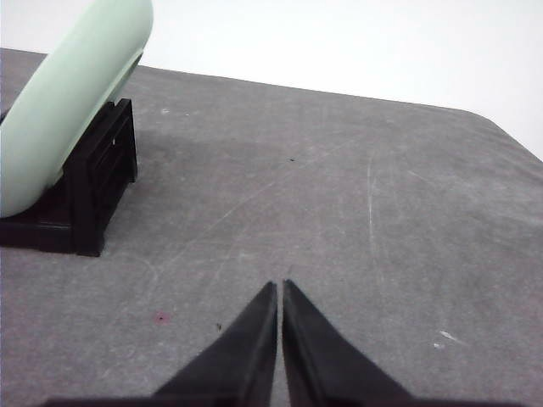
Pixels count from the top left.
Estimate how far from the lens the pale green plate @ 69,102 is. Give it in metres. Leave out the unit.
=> 0.202
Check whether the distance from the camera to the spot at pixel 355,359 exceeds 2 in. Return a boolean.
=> true
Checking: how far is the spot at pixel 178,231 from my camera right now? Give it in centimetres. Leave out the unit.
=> 31.6
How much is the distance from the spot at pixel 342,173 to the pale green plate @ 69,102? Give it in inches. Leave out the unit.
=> 11.8
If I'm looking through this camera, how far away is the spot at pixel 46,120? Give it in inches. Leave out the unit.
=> 7.8
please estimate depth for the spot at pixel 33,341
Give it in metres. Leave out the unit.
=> 0.219
